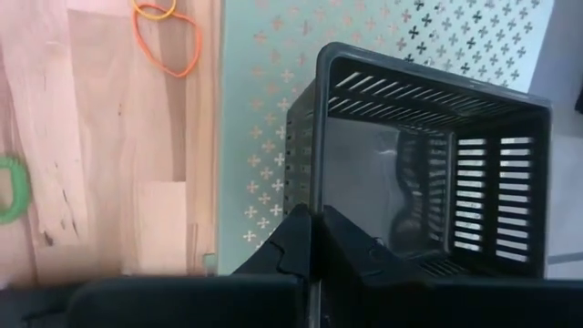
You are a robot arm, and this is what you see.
camera-nearest of the point at <177, 41> and the black slotted basket near <428, 173>:
The black slotted basket near <428, 173>
distance the black slotted basket near <428, 173> to the point at <148, 124>:
248 millimeters
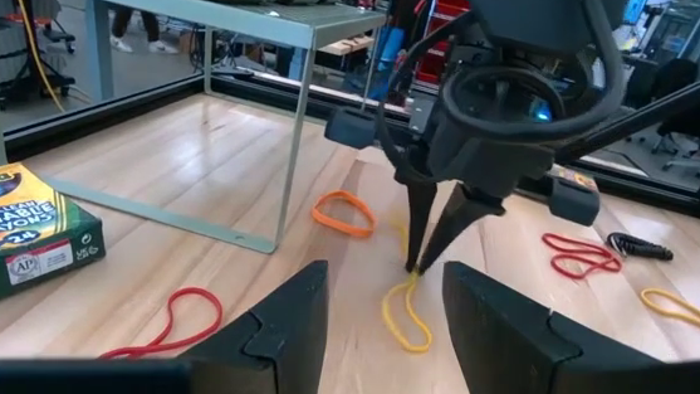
camera-nearest of the point at <383, 268> and the point at <485, 156>:
The point at <485, 156>
distance the point at <73, 102> to the point at <383, 268>:
2813 millimeters
